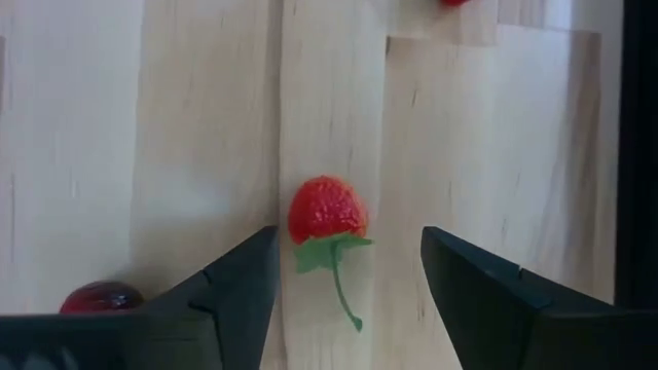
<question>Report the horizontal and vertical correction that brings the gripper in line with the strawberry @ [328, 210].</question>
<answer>1 centimeter left; 1 centimeter up.</answer>
